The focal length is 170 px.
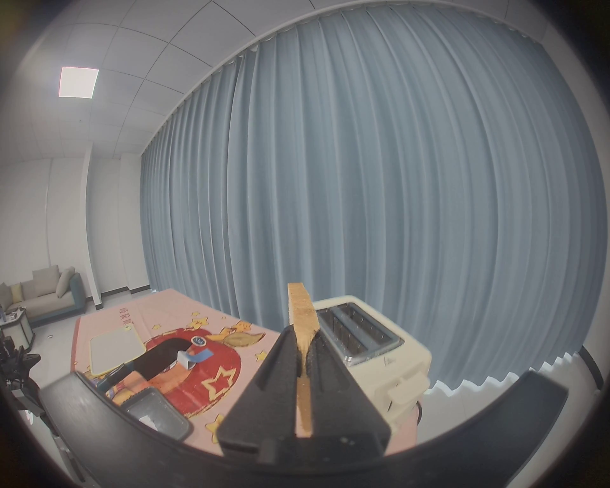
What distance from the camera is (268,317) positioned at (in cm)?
112.8

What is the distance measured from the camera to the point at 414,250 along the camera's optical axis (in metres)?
0.714

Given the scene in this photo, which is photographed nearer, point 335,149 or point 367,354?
point 367,354

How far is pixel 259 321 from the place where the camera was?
1182mm

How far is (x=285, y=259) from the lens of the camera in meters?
0.991

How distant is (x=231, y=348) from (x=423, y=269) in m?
0.832

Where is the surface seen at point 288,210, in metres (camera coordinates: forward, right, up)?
(0.948, -0.095, 0.193)

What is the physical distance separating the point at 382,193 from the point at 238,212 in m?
0.921

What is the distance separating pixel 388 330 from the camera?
21.1cm

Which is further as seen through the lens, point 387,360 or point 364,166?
point 364,166

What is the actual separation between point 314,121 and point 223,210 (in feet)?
2.864

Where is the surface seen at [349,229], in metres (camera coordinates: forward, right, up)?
(0.800, 0.222, 0.069)

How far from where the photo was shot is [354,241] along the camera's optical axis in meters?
0.806

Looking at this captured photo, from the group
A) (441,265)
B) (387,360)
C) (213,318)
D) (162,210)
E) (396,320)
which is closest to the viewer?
(387,360)

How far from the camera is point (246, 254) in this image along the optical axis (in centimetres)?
114.6

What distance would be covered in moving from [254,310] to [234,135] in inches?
52.70

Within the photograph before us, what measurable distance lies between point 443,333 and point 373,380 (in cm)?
92.9

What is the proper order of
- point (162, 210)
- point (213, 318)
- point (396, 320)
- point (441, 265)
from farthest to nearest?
point (162, 210) > point (396, 320) > point (441, 265) > point (213, 318)

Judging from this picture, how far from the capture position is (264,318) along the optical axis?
1.136m

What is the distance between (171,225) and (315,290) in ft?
6.317

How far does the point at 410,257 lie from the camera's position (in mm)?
732

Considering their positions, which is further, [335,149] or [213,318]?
[335,149]

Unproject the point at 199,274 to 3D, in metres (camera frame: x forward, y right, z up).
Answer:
(1.505, -1.076, -0.316)
